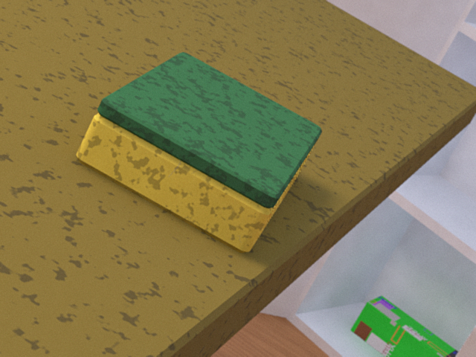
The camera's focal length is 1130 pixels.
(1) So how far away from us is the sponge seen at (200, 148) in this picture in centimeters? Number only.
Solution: 39.8
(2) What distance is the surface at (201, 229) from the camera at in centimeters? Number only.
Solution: 40.1
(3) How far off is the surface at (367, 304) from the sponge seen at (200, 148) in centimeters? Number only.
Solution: 172.8
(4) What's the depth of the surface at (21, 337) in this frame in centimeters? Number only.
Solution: 29.1
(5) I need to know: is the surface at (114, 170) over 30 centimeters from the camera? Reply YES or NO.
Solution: YES.
